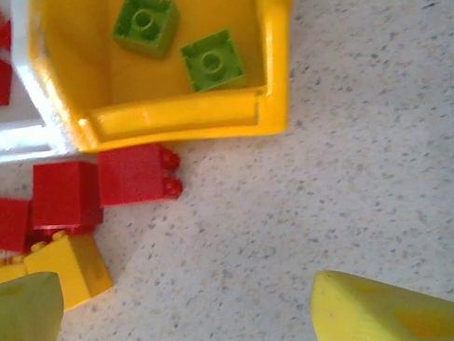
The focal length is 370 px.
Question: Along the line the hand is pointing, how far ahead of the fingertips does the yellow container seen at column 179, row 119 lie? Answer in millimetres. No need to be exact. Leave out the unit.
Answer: 117

